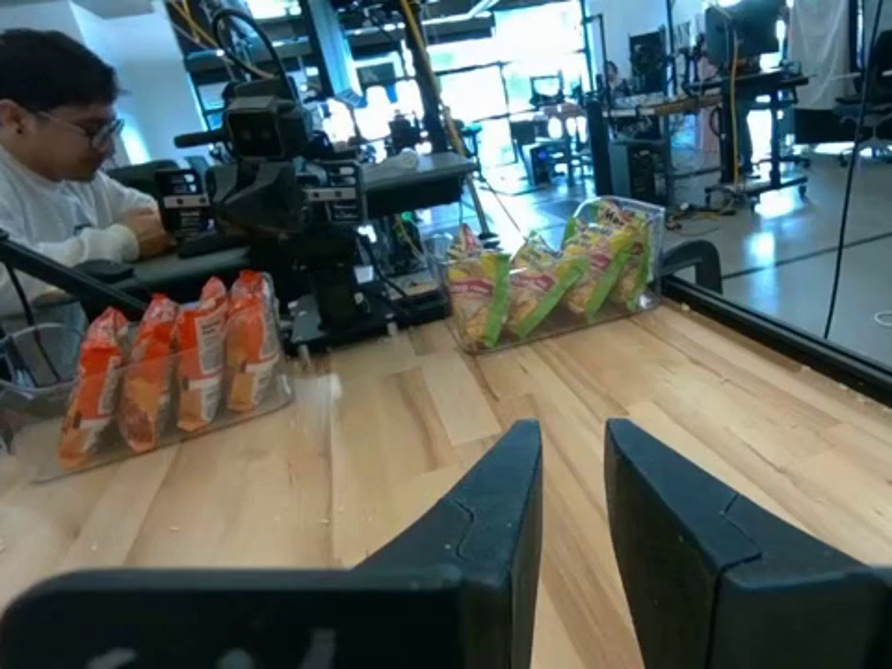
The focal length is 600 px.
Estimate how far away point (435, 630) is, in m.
0.035
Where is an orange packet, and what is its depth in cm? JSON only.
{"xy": [201, 318], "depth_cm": 55.4}
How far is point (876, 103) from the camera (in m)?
4.452
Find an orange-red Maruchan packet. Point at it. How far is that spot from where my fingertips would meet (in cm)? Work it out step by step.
Where the fingertips would meet: at (578, 441), depth ≈ 10.9 cm
Orange-red Maruchan packet: at (147, 372), depth ≈ 53.7 cm
Ahead = object depth - fingertip depth = 53.7 - 10.9 = 42.8 cm
Right of the fingertips ≈ -34.6 cm
Down from the fingertips ≈ 1.1 cm
Total distance = √(ahead² + right² + down²) = √(42.8² + (-34.6)² + 1.1²) = 55.0 cm
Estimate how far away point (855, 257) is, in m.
3.387
